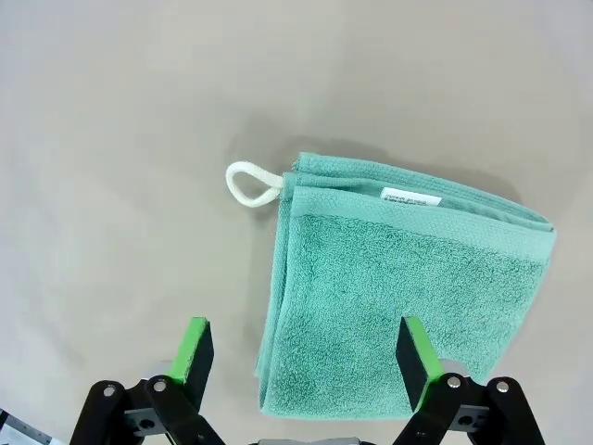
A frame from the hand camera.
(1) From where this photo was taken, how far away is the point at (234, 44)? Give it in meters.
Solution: Roughly 0.169 meters.
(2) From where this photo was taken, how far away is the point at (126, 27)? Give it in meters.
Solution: Roughly 0.164 meters.
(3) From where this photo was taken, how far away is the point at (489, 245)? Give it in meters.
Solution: Roughly 0.176 meters.
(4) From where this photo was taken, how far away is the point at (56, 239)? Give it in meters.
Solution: Roughly 0.218 meters.
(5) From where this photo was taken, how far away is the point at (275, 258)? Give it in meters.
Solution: Roughly 0.197 meters.
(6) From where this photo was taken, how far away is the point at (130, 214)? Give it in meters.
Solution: Roughly 0.208 meters.
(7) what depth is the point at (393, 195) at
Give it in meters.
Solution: Roughly 0.172 meters.
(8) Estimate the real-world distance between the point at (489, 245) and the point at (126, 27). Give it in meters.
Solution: Roughly 0.259 meters.
